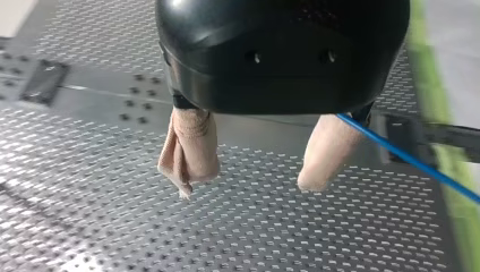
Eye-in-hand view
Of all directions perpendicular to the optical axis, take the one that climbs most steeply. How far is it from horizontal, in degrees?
33 deg
